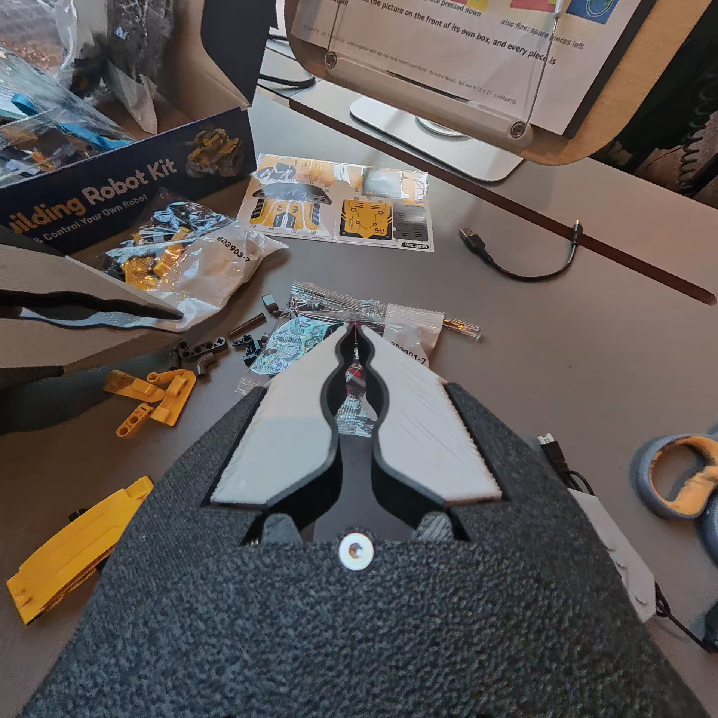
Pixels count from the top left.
Comparing how far the spot at pixel (226,514) and the spot at pixel (104,528) are from the camera, the nearer is the spot at pixel (226,514).
The spot at pixel (587,266) is more remote from the camera than the spot at pixel (577,517) by 24 cm.
Along the camera's viewing axis, the spot at pixel (557,559) is 5 cm out.
A straight line from the spot at pixel (104,528) to the spot at pixel (577,517) would be 21 cm long.
The camera is separated from the spot at pixel (90,389) by 20 cm.
